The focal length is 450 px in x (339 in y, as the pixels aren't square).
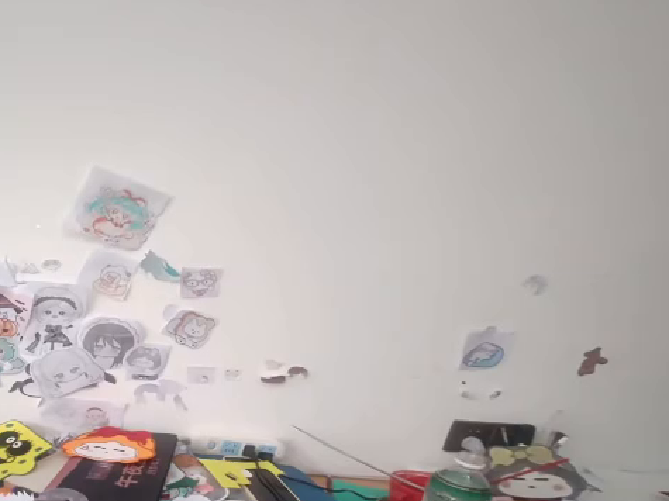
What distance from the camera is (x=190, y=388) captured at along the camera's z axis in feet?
2.34

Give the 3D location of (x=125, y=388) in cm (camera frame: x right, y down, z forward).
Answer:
(-31.9, 28.9, 65.4)

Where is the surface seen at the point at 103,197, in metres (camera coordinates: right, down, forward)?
(-0.329, -0.122, 0.650)

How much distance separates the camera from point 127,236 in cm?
66.2

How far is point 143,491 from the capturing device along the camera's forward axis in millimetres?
452

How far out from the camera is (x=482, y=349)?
40.93 inches

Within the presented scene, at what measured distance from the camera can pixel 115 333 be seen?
647 mm

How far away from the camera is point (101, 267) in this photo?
2.109ft

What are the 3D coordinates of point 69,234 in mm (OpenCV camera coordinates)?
(-372, -52, 612)

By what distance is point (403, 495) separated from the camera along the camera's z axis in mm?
695

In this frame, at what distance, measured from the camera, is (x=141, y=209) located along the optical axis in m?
0.68

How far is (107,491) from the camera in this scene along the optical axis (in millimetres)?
432
